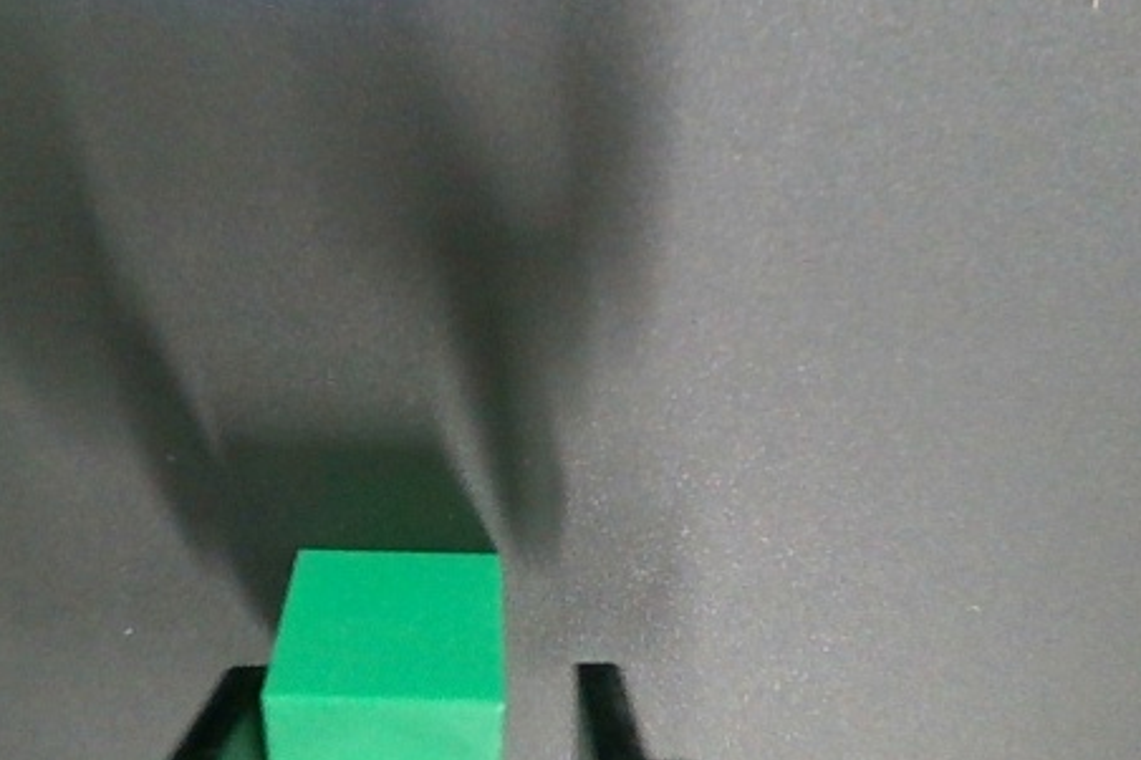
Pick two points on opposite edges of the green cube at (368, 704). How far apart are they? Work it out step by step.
Physical size: about 3.4 cm
Opposite edges: (263, 704), (503, 704)
Size in the image = 503 - 263 = 240 px
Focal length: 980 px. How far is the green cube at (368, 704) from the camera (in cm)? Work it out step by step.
Distance from the camera = focal length * physical size / size in the image = 980 * 3.4 / 240 = 13.9 cm
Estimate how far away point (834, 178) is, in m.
0.13
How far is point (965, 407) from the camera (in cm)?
15.0
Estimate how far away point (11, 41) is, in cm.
12.3
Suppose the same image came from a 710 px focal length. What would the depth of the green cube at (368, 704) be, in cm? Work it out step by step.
Distance from the camera = focal length * physical size / size in the image = 710 * 3.4 / 240 = 10.1 cm
